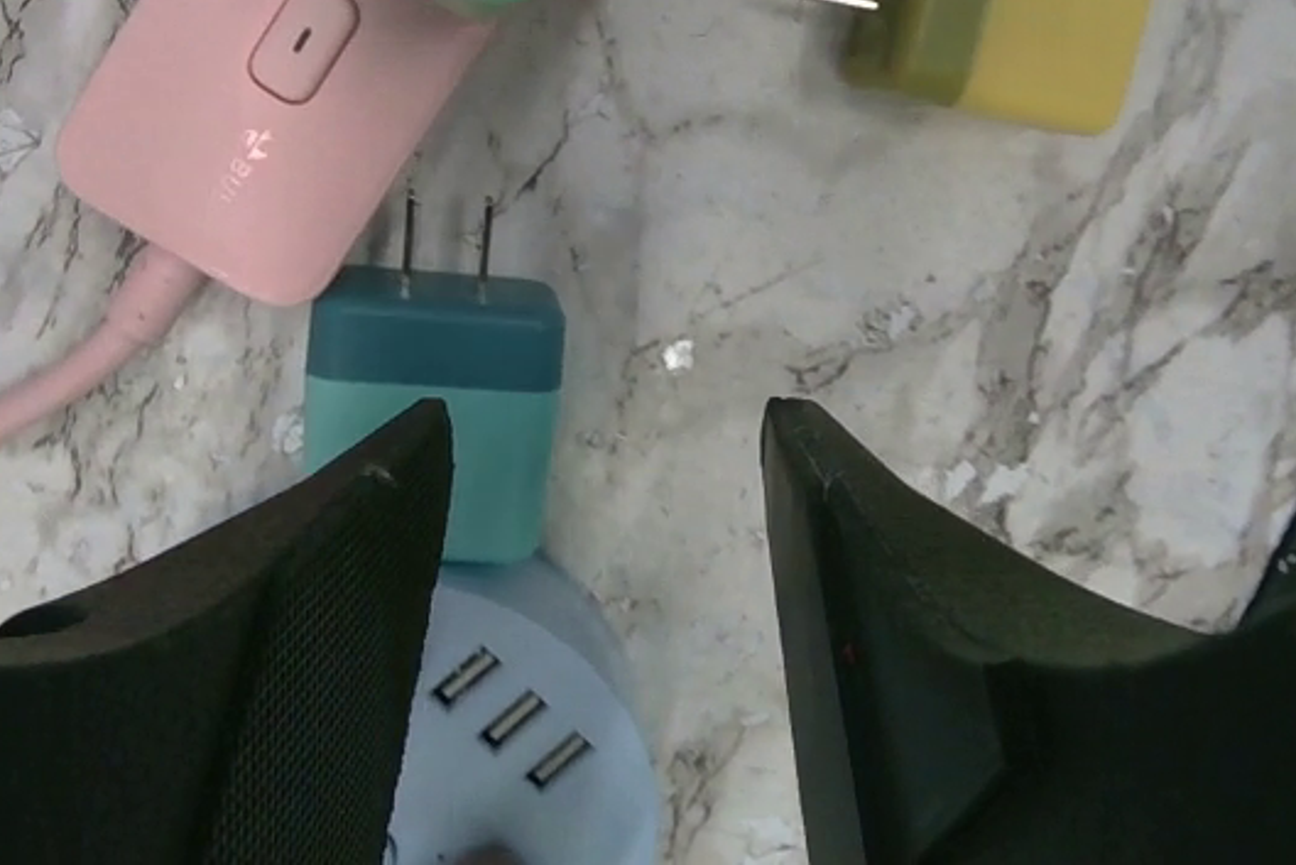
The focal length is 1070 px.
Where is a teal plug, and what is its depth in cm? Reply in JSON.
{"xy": [422, 336], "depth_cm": 16.9}
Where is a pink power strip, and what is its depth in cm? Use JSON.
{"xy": [278, 74], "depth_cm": 15.5}
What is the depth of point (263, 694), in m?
0.074
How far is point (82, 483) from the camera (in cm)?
18.9
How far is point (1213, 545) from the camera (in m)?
0.240
